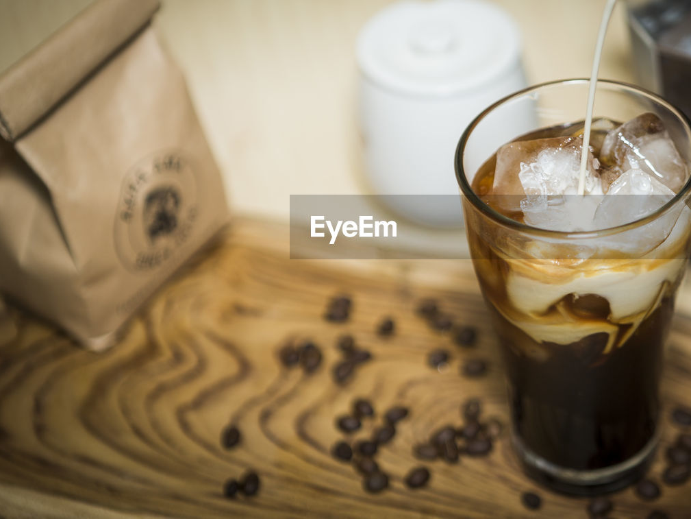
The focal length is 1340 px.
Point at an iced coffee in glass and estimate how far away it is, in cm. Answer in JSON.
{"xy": [581, 269], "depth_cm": 46.6}
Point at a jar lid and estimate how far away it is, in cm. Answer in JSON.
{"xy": [437, 45], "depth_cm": 63.1}
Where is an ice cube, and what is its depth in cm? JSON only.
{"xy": [646, 150], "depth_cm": 48.7}
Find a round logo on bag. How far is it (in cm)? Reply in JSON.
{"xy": [155, 211], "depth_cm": 63.3}
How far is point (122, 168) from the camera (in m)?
0.611
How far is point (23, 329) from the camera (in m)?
0.634
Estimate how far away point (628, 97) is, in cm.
50.7
